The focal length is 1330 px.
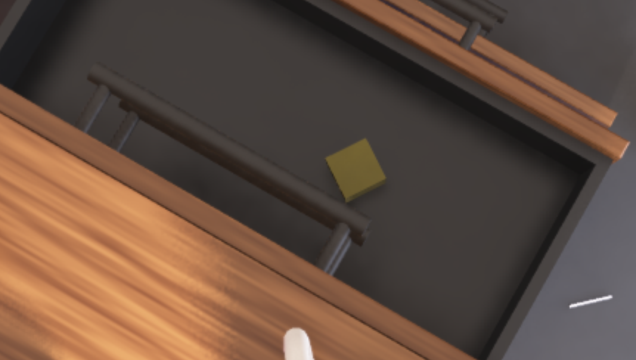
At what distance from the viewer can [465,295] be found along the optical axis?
2.847 feet

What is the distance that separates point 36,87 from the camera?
0.893 meters

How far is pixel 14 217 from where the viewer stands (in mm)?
626

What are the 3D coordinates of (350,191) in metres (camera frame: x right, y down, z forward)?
(0.021, 0.007, 0.848)

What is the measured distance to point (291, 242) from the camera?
875 mm

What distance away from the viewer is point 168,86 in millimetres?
889

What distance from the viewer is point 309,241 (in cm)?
87.5

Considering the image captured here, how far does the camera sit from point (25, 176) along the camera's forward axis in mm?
628

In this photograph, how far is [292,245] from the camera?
2.872 ft

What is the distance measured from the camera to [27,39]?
869 millimetres
